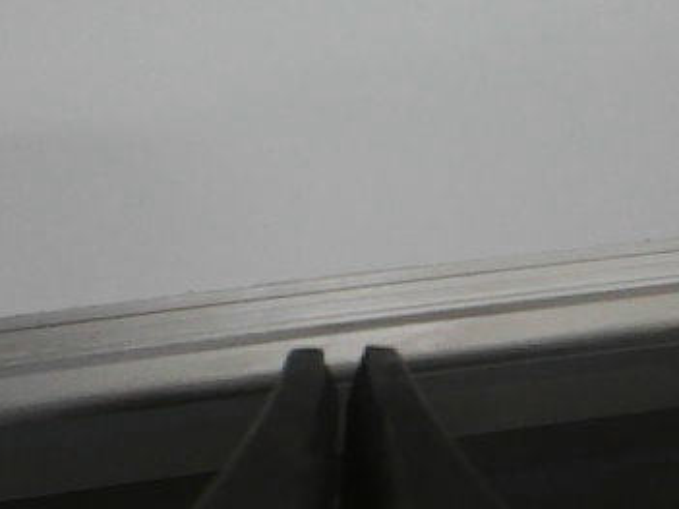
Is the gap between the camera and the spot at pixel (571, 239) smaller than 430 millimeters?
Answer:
yep
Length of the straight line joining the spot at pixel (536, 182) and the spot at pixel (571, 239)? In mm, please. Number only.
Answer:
14
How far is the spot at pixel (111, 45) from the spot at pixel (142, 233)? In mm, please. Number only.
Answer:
40
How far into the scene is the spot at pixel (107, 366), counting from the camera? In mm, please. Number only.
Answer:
177
